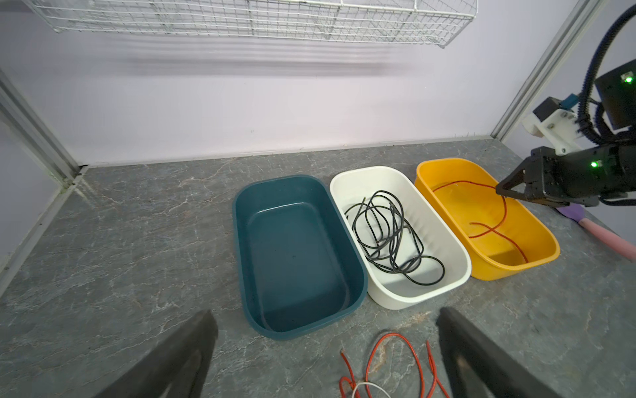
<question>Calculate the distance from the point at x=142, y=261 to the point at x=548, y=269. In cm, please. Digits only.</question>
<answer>70.5</answer>
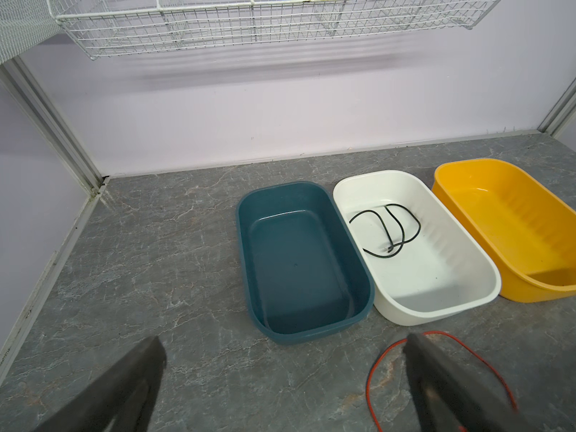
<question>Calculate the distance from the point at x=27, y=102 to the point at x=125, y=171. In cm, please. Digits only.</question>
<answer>20.2</answer>
